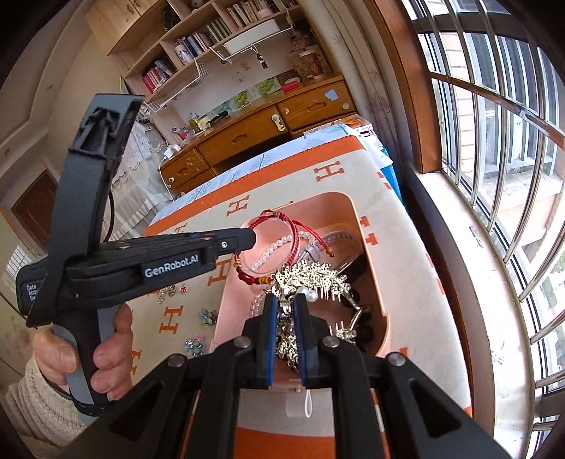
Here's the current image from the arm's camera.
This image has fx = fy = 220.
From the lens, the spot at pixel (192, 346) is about 8.7 in away.
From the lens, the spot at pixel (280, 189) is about 14.1 in away.
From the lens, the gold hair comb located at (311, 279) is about 6.1 in away.
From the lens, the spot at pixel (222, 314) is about 6.8 in away.
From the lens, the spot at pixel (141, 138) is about 43.7 in away.
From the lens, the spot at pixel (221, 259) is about 12.0 in away.
